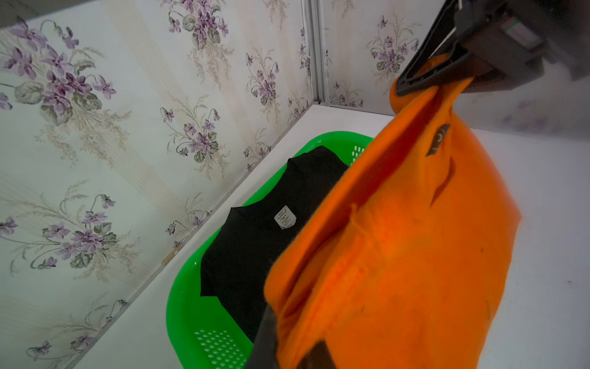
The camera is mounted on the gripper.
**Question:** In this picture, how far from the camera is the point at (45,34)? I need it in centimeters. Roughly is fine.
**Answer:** Close to 23cm.

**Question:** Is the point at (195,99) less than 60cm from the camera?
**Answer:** yes

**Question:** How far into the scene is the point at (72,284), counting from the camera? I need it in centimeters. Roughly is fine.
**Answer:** Looks like 31cm.

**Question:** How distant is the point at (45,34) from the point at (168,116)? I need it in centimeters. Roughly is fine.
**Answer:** Around 15cm.

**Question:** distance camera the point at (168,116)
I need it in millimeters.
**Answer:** About 356mm from the camera.

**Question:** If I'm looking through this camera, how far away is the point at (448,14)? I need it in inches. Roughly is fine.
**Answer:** 6in.

